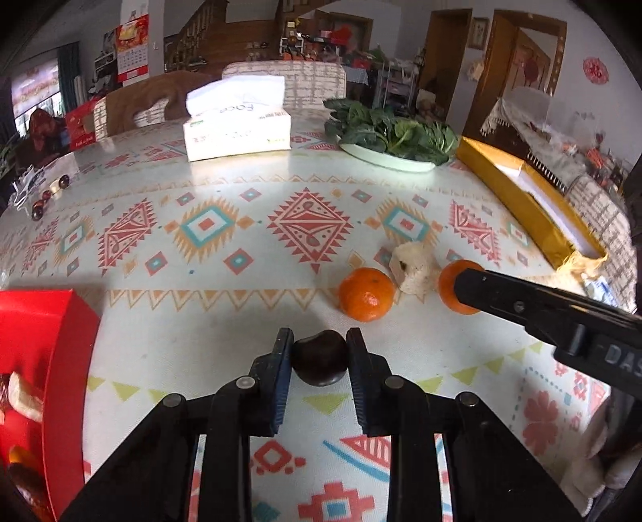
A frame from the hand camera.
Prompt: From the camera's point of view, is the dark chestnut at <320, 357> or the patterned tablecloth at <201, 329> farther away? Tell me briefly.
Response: That would be the patterned tablecloth.

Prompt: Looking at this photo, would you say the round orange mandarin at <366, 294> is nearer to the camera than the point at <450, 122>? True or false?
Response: True.

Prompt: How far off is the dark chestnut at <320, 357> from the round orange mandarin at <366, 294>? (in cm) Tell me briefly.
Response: Straight line: 4.4 centimeters.

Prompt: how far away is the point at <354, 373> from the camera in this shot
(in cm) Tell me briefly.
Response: Around 9.5 centimeters.

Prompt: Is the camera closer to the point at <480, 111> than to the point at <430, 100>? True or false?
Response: True.

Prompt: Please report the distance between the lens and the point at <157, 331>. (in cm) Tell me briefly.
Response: 13.0 centimeters.

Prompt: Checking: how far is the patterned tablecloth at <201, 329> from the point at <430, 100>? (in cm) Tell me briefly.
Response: Roughly 383.3 centimeters in a straight line.

